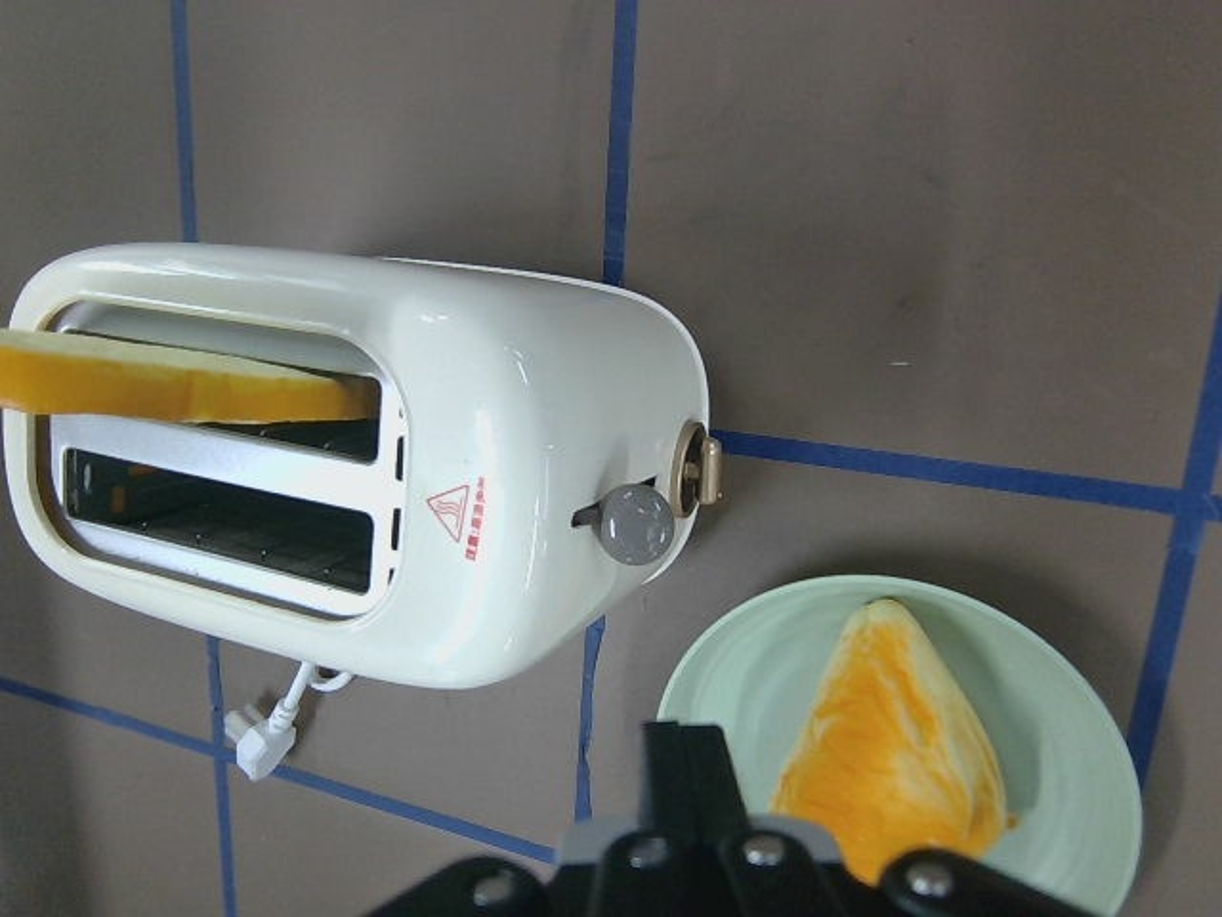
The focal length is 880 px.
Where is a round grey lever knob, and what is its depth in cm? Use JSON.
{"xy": [634, 514], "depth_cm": 26.0}
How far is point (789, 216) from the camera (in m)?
0.37
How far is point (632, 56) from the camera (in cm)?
37.6
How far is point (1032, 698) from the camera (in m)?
0.37
